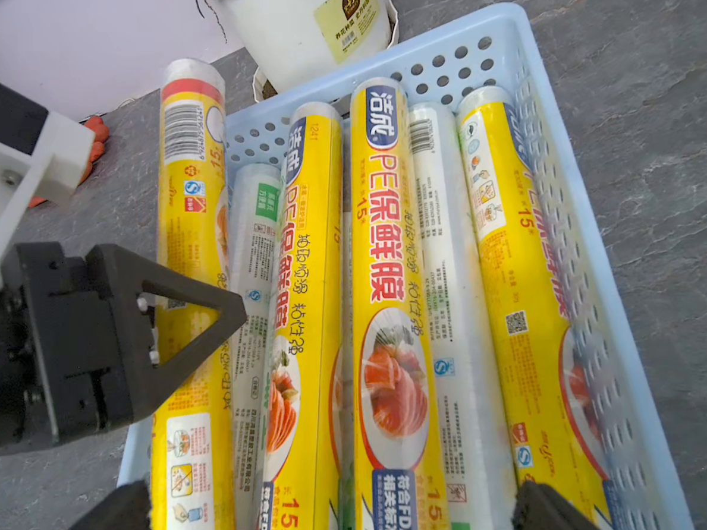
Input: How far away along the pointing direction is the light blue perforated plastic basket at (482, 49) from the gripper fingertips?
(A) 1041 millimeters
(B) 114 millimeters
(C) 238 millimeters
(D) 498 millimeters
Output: (C)
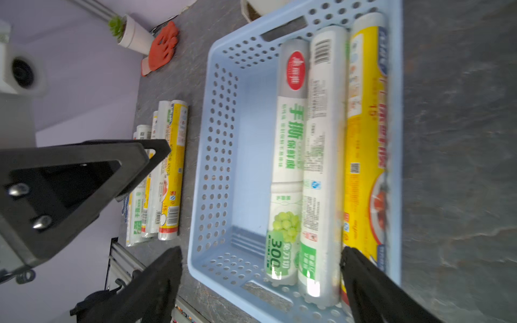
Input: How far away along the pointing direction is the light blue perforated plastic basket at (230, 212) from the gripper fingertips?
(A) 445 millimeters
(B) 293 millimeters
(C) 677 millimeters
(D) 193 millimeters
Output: (D)
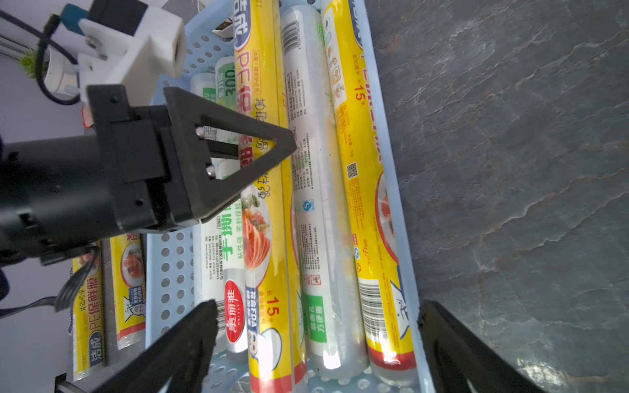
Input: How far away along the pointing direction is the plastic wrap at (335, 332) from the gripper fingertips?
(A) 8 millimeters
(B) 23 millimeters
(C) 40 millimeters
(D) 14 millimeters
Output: (C)
